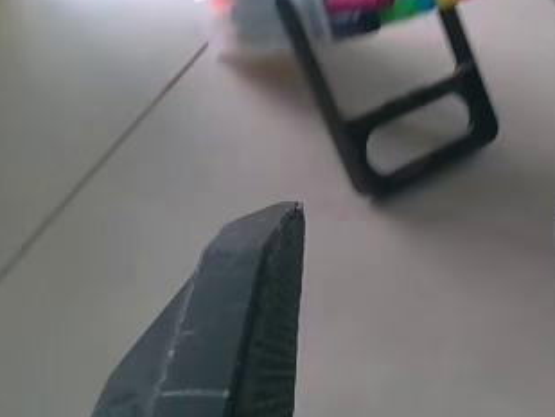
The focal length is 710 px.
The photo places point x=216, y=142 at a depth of 32.3 cm.
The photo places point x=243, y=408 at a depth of 6.3 cm.
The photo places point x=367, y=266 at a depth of 27.1 cm.
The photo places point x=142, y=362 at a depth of 6.9 cm.
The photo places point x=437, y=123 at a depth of 32.5 cm.
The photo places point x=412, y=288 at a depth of 26.3 cm.
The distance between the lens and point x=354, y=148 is 28.0 cm.
